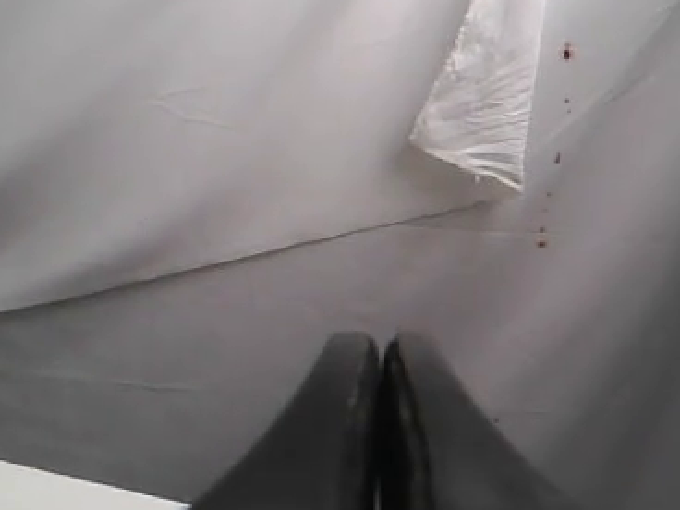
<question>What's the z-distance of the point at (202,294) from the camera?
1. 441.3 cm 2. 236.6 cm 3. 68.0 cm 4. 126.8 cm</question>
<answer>4</answer>
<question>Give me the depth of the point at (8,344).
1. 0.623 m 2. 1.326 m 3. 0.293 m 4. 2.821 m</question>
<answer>2</answer>
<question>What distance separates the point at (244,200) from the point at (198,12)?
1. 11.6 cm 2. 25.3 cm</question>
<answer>2</answer>
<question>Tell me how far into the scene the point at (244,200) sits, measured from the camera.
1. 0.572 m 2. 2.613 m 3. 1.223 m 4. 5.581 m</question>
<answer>3</answer>
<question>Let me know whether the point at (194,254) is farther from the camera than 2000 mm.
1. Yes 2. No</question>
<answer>2</answer>
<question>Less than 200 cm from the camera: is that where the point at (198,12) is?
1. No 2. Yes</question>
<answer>2</answer>
